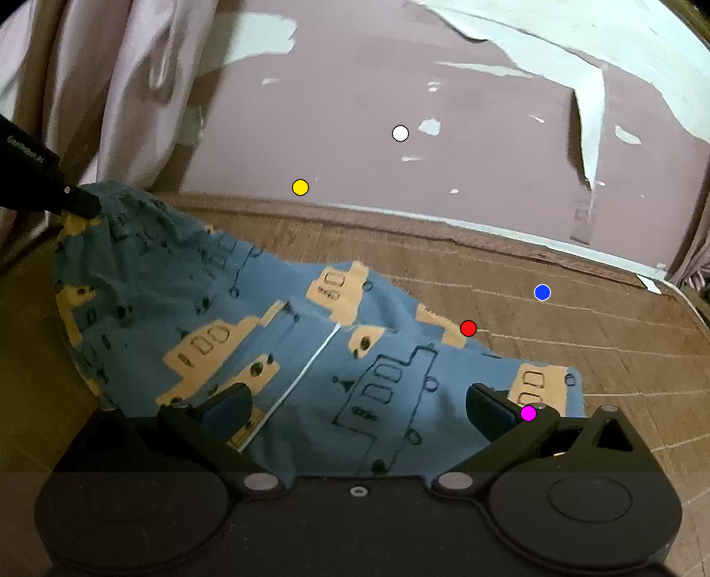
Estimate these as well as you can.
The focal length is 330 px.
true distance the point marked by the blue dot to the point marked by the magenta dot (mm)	299
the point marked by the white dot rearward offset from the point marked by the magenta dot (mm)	305
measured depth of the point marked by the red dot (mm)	277
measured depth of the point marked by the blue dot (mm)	339
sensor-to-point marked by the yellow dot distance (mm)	444
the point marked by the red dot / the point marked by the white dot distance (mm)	277
